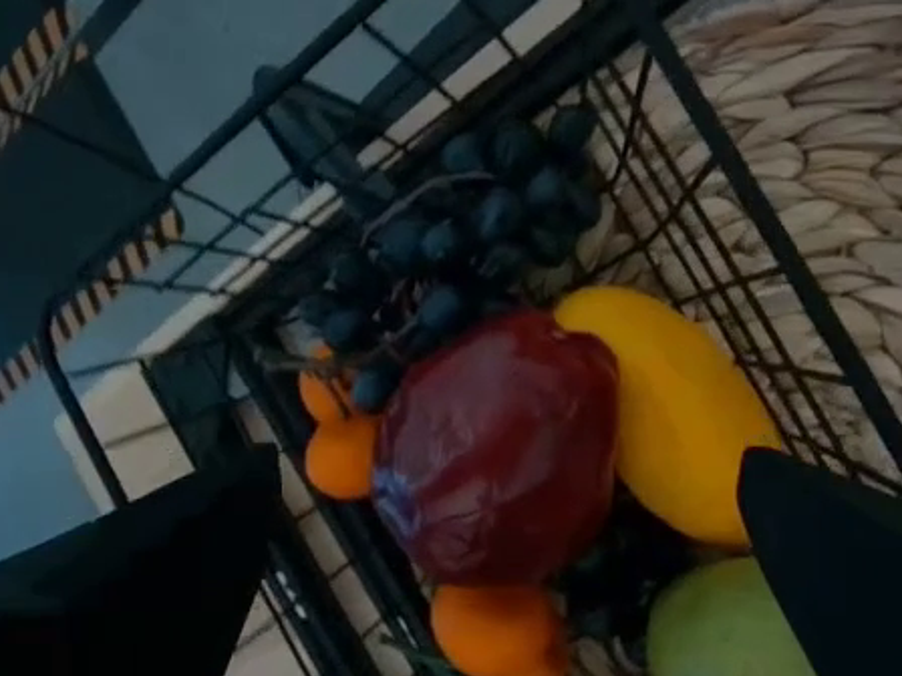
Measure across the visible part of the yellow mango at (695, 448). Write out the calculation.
True size ~ 9.9 cm
Opposite edges: (614, 287), (744, 546)
Size in pixels = sqrt((744 - 614)**2 + (546 - 287)**2) = 290 px
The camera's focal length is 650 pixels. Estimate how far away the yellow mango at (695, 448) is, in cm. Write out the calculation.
Distance from the camera = focal length * true size / size in pixels = 650 * 9.9 / 290 = 22.2 cm
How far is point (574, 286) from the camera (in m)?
0.28
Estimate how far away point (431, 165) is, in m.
0.29
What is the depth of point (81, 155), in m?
1.45
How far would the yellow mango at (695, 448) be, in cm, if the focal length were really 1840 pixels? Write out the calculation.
Distance from the camera = focal length * true size / size in pixels = 1840 * 9.9 / 290 = 62.8 cm
